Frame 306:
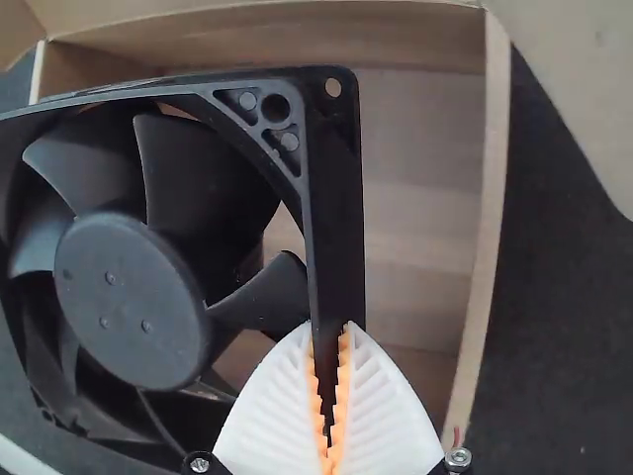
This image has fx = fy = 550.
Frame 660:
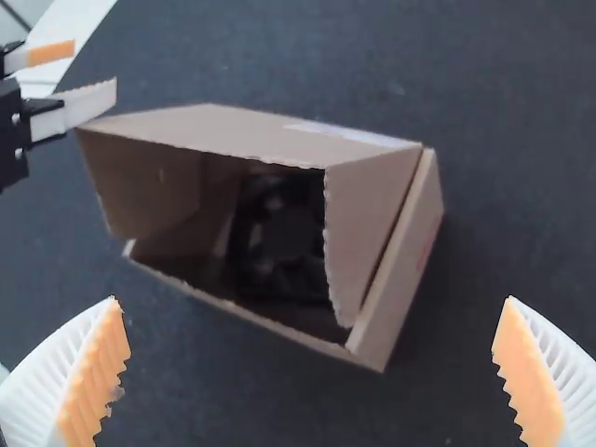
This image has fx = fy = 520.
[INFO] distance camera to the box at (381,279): 27 centimeters
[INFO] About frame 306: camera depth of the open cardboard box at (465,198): 22 centimeters
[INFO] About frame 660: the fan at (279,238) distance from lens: 37 centimeters
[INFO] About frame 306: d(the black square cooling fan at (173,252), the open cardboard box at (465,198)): 13 centimeters
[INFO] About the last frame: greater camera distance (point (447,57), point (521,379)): point (447,57)
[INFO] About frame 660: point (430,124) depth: 40 centimeters
